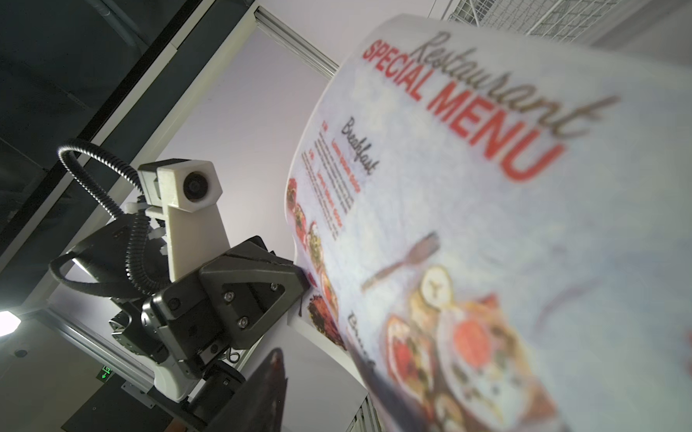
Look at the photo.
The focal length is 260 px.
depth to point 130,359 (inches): 31.8
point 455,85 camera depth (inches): 2.4
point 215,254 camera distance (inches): 7.9
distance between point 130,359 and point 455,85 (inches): 43.0
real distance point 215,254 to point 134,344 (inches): 3.7
